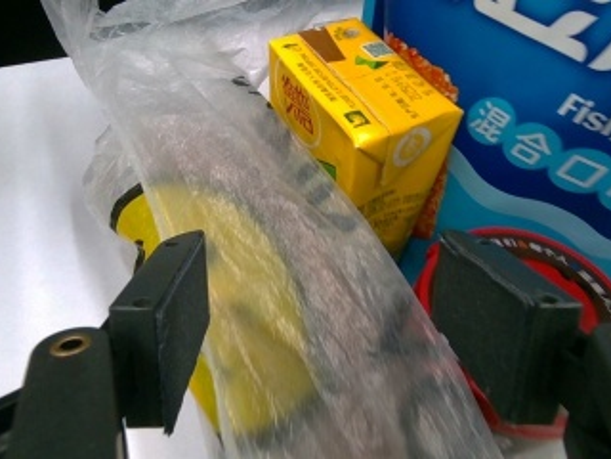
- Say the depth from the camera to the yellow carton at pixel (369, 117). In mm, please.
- 123 millimetres
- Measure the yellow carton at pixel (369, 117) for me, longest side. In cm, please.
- 7.3 centimetres
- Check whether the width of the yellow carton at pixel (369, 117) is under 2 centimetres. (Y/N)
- N
